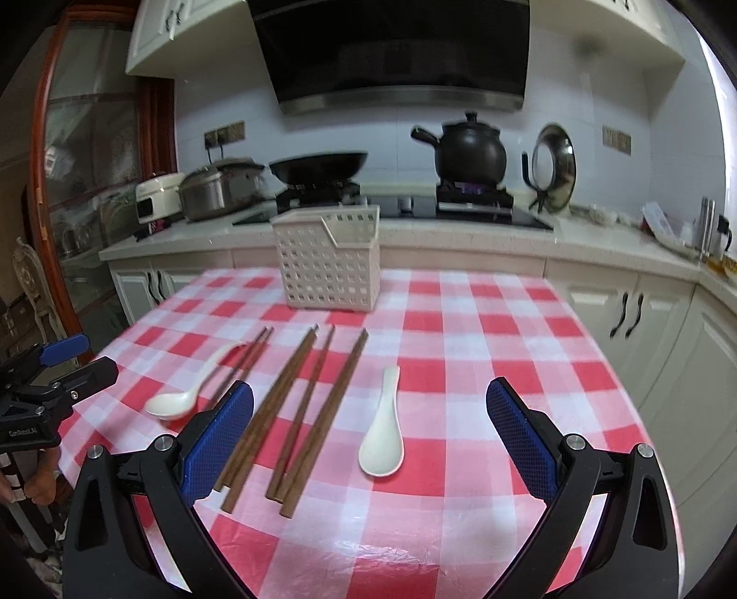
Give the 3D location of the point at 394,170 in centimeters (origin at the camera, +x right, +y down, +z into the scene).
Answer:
(9.3, -52.5, 102.0)

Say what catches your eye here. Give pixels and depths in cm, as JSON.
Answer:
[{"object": "white perforated utensil basket", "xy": [328, 261], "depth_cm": 39.8}]

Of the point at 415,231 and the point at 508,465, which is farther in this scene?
the point at 415,231

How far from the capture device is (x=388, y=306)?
17.62 inches

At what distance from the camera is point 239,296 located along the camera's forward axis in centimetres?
51.0

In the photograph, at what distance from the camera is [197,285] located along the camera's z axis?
1.895ft

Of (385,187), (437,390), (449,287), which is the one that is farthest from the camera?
(385,187)

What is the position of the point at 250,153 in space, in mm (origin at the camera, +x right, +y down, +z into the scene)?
(-540, -684, 1070)

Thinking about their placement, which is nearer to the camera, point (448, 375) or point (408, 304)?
point (448, 375)

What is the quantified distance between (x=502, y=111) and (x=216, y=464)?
1.219 metres

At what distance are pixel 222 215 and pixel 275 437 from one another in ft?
2.938

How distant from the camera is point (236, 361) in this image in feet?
1.101

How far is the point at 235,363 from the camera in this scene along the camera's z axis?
32.8cm

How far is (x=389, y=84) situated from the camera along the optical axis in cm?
75.9

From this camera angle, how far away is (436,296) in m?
0.470

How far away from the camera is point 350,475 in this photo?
7.83 inches

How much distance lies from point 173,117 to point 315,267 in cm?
149.6

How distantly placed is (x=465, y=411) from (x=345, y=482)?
131 mm
